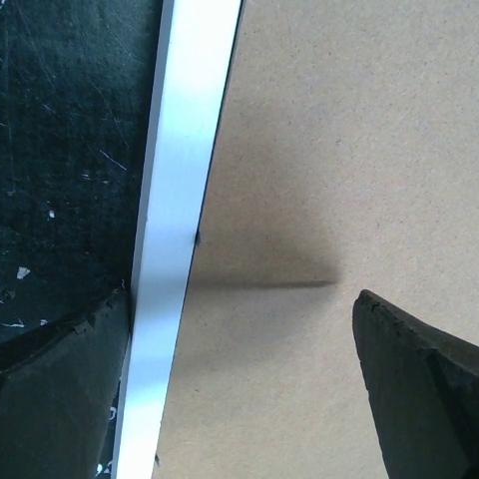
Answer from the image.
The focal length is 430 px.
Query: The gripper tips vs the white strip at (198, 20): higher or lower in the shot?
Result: lower
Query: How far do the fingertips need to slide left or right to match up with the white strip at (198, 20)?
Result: 0.010 m left
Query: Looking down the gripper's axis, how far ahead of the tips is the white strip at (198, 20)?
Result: 0.027 m
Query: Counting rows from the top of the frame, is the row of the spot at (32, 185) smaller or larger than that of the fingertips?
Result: smaller
